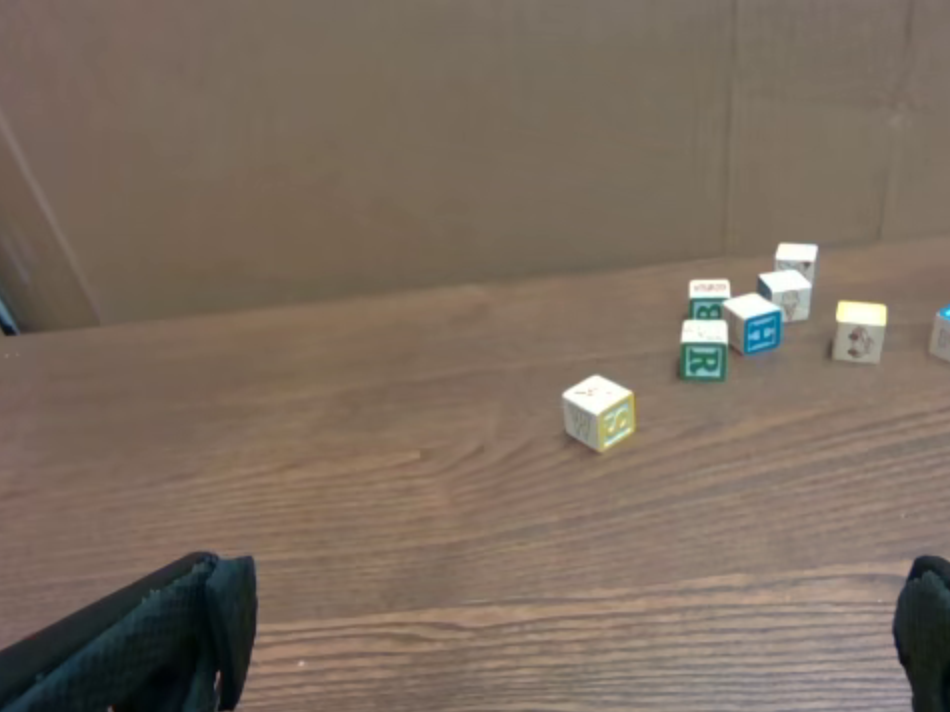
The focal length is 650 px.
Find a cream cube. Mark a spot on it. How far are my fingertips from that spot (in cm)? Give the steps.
Where the fingertips would meet: pixel (543, 591), depth ≈ 9.5 cm
Cream cube: pixel (599, 403), depth ≈ 37.8 cm
Forward = object depth - fingertip depth = 37.8 - 9.5 = 28.3 cm
Right of the fingertips ≈ 2.9 cm
Down from the fingertips ≈ -1.0 cm
Total distance = sqrt(forward^2 + right^2 + down^2) = sqrt(28.3^2 + 2.9^2 + (-1.0)^2) = 28.5 cm
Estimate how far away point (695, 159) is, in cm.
58.1
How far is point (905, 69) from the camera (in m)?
0.54
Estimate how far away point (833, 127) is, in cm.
56.5
